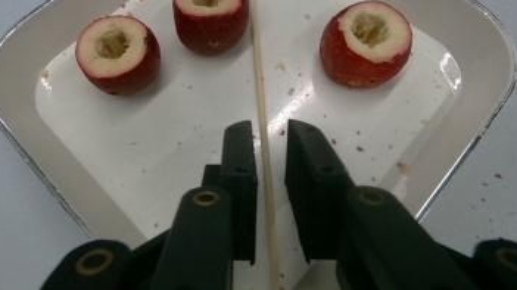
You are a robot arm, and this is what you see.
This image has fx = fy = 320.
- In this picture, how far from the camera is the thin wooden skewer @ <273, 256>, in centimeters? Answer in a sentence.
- The range from the camera to the thin wooden skewer @ <273, 256> is 10.3 cm.
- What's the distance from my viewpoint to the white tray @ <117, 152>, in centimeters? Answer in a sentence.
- The white tray @ <117, 152> is at a depth of 11.8 cm.
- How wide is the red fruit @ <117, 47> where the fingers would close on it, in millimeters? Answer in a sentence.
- The red fruit @ <117, 47> is approximately 29 mm in width.
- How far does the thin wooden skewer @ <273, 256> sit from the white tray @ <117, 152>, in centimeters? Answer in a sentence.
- The straight-line distance between the white tray @ <117, 152> and the thin wooden skewer @ <273, 256> is 6.7 cm.
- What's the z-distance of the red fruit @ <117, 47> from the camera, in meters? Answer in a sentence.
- The estimated depth of the red fruit @ <117, 47> from the camera is 0.123 m.
